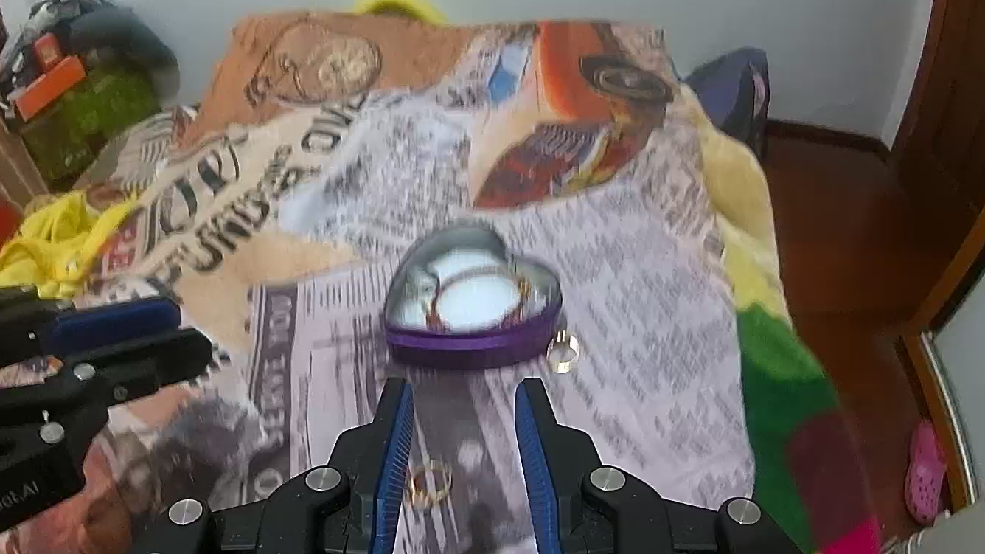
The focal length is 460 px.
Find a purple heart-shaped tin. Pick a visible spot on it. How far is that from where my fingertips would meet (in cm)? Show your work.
Where the fingertips would meet: at (461, 407), depth ≈ 12.9 cm
Purple heart-shaped tin: at (472, 344), depth ≈ 23.4 cm
Ahead = object depth - fingertip depth = 23.4 - 12.9 = 10.5 cm
Right of the fingertips ≈ 0.6 cm
Down from the fingertips ≈ -0.4 cm
Distance = sqrt(ahead^2 + right^2 + down^2) = sqrt(10.5^2 + 0.6^2 + (-0.4)^2) = 10.5 cm
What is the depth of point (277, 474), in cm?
20.4
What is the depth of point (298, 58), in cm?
59.5
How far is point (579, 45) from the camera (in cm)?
64.0
